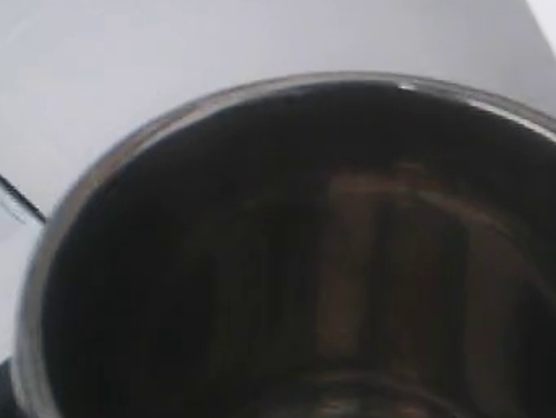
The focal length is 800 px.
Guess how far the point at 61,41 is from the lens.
81.0 centimeters.
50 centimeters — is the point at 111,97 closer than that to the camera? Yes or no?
No.
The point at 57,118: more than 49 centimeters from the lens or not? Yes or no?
Yes.
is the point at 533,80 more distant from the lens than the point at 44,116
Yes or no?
Yes.
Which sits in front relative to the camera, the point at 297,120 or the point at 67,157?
The point at 297,120.
